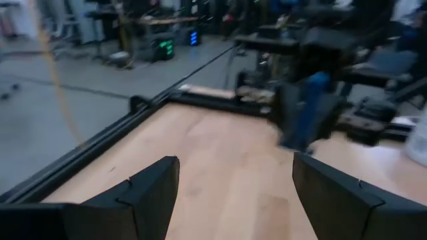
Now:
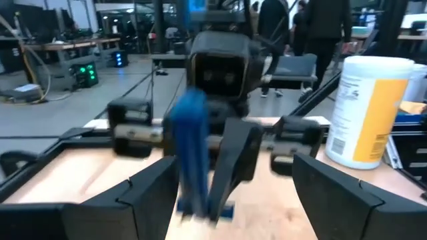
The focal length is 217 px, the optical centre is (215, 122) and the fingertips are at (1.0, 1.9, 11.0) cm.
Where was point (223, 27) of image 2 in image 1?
[329, 22]
